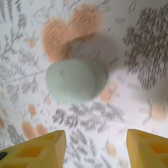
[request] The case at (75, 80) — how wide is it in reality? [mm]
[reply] Approximately 41 millimeters.
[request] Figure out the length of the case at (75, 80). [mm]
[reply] I'd guess 61 millimeters.
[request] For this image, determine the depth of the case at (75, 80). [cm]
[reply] 11.8 centimeters, roughly.
